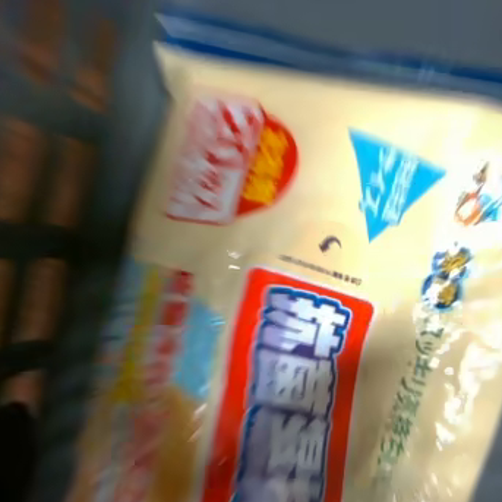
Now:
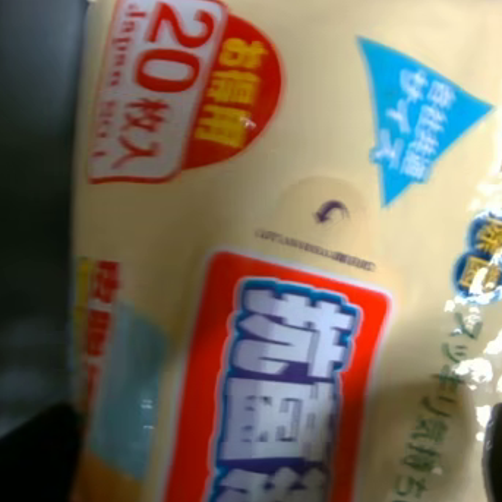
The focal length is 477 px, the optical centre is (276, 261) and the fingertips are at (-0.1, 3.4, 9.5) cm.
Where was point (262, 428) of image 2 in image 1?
[281, 386]
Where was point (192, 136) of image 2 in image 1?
[241, 195]
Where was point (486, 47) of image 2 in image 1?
[442, 130]
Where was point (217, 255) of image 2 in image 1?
[252, 270]
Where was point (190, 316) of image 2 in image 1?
[233, 308]
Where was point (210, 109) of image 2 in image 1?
[250, 177]
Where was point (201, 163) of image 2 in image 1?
[245, 212]
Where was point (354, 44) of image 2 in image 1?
[347, 133]
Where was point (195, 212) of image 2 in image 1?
[240, 243]
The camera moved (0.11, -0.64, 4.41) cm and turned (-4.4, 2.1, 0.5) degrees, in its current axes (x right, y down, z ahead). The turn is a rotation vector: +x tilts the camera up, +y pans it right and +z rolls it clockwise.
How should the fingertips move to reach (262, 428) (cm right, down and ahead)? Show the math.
In image 1: (281, 386)
Lens distortion: small
Without the rotation = (281, 386) rotated by (4.4, -2.1, -0.5) degrees = (264, 348)
Disparity in y = 348 - 428 = -80 px
Pixels from centre = 348 - 261 = 87 px
Depth = (focal length * move down - pixels from centre * move ahead) / disparity = (477 * (-0.64) - 87 * 4.41) / (-80) = (-305.28 - 383.67) / (-80) = -688.95 / (-80) = 8.6 cm
Right of the camera = (x - centre x) * depth / focal length = (262 - 276) * 8.6 / 477 = -0.3 cm
Down from the camera = (y - centre y) * depth / focal length = (428 - 261) * 8.6 / 477 = 3.0 cm
Offset = (right, down, depth) - fingertips = (-0.3, 3.0, 8.6) - (-0.1, 3.4, 9.5) = (-0.2, -0.4, -0.9) cm
Between the fingers? yes
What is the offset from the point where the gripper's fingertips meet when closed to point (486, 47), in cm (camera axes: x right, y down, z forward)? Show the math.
In image 1: (442, 130)
Lens distortion: small
Without the rotation = (442, 130) rotated by (4.4, -2.1, -0.5) degrees = (425, 90)
Disparity in x = 425 - 486 = -61 px
Pixels from centre = 425 - 276 = 149 px
Depth = (focal length * move right - pixels from centre * move ahead) / disparity = (477 * 0.11 - 149 * 4.41) / (-61) = (52.47 - 657.09) / (-61) = -604.62 / (-61) = 9.9 cm
Right of the camera = (x - centre x) * depth / focal length = (486 - 276) * 9.9 / 477 = 4.4 cm
Down from the camera = (y - centre y) * depth / focal length = (47 - 261) * 9.9 / 477 = -4.4 cm
Offset = (right, down, depth) - fingertips = (4.4, -4.4, 9.9) - (-0.1, 3.4, 9.5) = (4.5, -7.8, 0.4) cm
Between the fingers? no
